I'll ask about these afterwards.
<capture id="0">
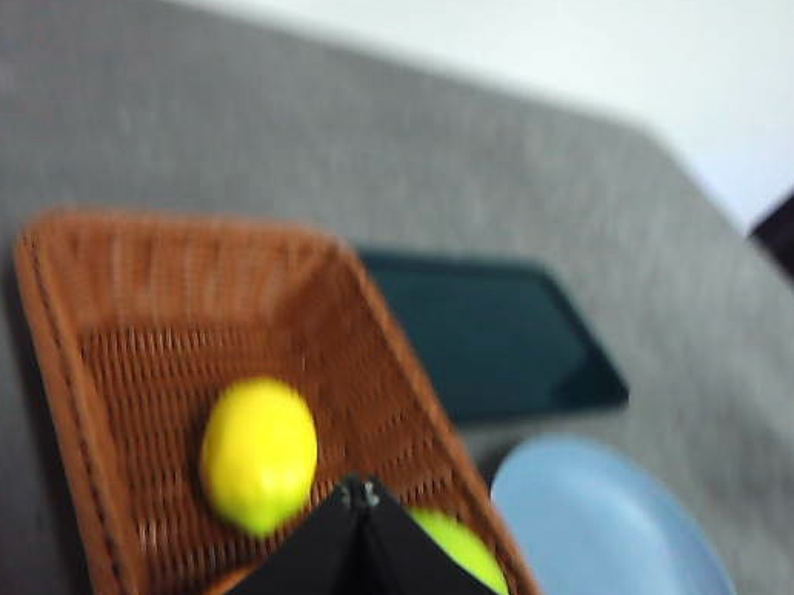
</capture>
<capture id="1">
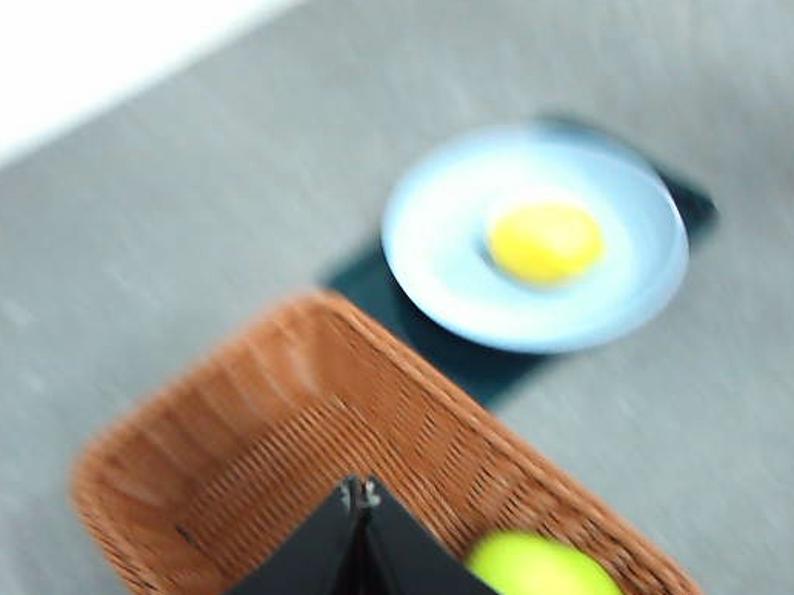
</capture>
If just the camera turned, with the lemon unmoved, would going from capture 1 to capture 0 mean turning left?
no
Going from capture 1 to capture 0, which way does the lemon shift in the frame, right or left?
left
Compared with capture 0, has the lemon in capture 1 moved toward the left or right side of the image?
right
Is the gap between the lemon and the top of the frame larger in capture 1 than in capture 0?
no
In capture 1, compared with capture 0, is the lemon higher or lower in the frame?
higher
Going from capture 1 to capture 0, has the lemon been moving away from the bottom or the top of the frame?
the top
